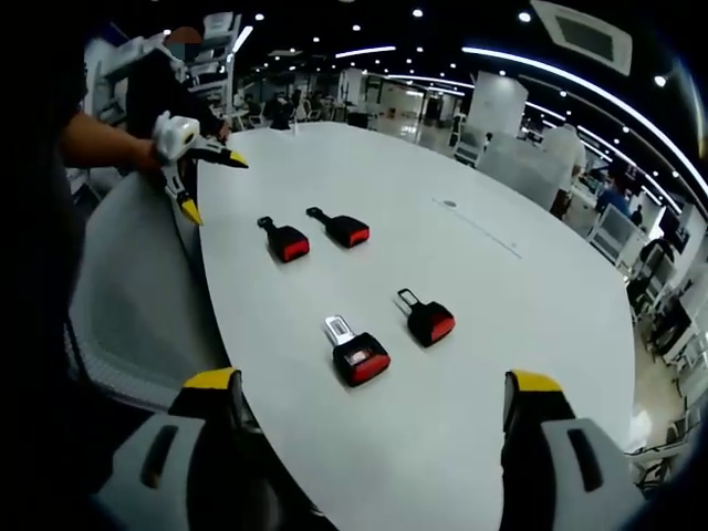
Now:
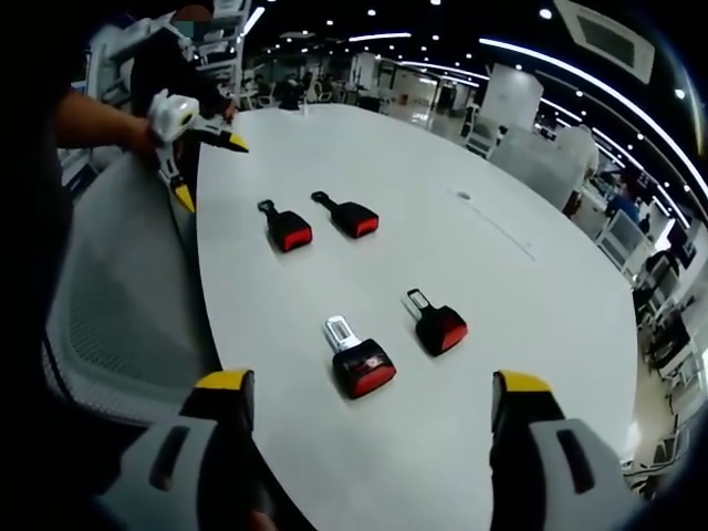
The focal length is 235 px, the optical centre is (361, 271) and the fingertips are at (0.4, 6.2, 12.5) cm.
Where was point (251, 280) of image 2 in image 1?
[255, 288]
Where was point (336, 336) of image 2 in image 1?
[335, 333]
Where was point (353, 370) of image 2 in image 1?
[352, 361]
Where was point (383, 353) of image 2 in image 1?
[378, 344]
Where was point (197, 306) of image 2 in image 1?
[205, 312]
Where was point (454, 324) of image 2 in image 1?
[442, 317]
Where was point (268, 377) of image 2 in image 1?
[272, 372]
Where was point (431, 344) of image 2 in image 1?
[423, 336]
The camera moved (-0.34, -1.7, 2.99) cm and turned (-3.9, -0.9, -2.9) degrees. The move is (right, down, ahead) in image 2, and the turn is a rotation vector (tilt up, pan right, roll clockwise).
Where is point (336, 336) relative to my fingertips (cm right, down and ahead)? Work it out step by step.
Match in image 1: (335, 333)
Lens distortion: small
Without the rotation = (335, 333) rotated by (3.9, 0.9, 2.9) degrees = (336, 315)
Parallax in y = 315 − 336 = -21 px
Pixels from centre = 315 − 271 = 44 px
Depth = (focal length × move down − pixels from centre × move ahead) / parallax = (235 × (-1.7) − 44 × 2.99) / (-21) = (-399.5 − 131.56) / (-21) = -531.06 / (-21) = 25.3 cm
Right of the camera ≈ -2.7 cm
Down from the camera ≈ 7.3 cm
From the fingertips = (right, down, depth) − fingertips = (-2.7, 7.3, 25.3) − (0.4, 6.2, 12.5) = (-3.1, 1.1, 12.8) cm
Between the fingers? no
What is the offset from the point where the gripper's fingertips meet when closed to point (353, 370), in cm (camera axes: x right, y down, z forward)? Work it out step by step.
Match in image 1: (352, 361)
Lens distortion: too large to triangulate
Depth by eye ≈ 19.7 cm
Right of the camera ≈ -0.7 cm
Down from the camera ≈ 8.9 cm
From the fingertips = (right, down, depth) − fingertips = (-0.7, 8.9, 19.7) − (0.4, 6.2, 12.5) = (-1.1, 2.7, 7.2) cm
Between the fingers? no
